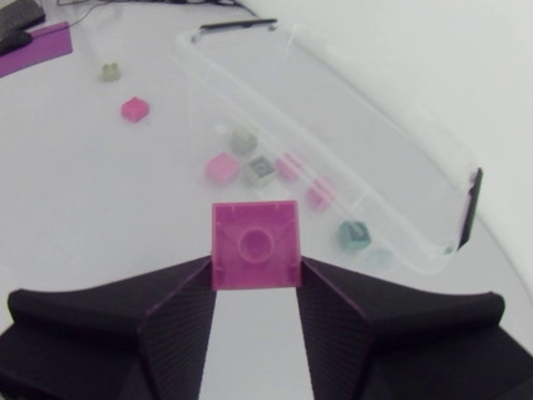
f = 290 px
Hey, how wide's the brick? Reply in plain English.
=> Close to 0.030 m.
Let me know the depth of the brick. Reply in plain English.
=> Roughly 0.096 m.
